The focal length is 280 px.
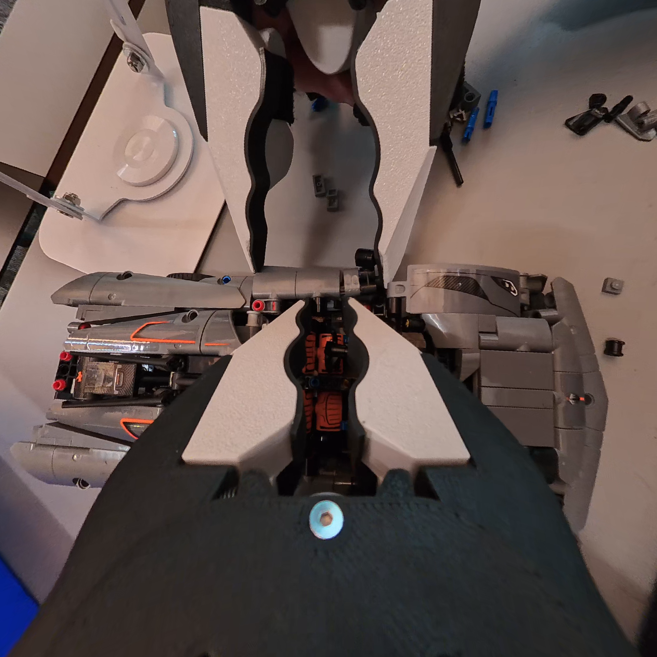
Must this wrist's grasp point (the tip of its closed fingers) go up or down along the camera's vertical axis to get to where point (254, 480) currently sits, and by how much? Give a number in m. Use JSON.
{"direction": "down", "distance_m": 0.048}

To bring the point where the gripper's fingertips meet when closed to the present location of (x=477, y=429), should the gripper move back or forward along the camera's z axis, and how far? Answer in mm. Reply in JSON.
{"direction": "back", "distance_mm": 83}

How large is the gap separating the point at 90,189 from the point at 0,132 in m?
0.155

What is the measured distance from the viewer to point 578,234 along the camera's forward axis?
169 mm

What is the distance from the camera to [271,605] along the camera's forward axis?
0.040 meters

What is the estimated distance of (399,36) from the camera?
0.088 m

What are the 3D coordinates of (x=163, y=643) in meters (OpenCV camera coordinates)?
(-0.022, 0.042, 0.037)

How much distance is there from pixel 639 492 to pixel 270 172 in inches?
10.24

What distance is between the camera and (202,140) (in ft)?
0.751

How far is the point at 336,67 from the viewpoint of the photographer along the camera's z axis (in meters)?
0.117

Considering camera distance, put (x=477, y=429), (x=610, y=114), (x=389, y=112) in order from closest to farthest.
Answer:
1. (x=477, y=429)
2. (x=389, y=112)
3. (x=610, y=114)

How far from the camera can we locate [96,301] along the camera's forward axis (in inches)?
5.96

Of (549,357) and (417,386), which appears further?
(549,357)

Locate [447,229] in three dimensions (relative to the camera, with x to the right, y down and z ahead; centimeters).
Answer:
(8.0, -6.6, 18.5)

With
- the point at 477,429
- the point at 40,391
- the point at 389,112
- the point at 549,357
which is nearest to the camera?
the point at 477,429

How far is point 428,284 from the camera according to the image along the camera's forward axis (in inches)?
5.19

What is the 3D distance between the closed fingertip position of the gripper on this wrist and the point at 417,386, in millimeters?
82

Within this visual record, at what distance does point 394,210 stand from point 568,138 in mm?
158

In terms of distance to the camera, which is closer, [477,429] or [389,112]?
[477,429]

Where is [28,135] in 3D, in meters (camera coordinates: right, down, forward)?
(-0.298, -0.192, 0.274)

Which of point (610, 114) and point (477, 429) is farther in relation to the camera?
point (610, 114)

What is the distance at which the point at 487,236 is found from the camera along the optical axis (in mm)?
179

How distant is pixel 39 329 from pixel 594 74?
1.506 feet

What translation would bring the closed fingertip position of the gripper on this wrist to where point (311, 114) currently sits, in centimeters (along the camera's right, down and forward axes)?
(-1.3, -15.2, 6.4)

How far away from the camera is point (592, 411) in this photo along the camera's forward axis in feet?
0.404

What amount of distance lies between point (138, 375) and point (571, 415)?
20.0 centimetres

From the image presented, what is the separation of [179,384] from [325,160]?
185 millimetres
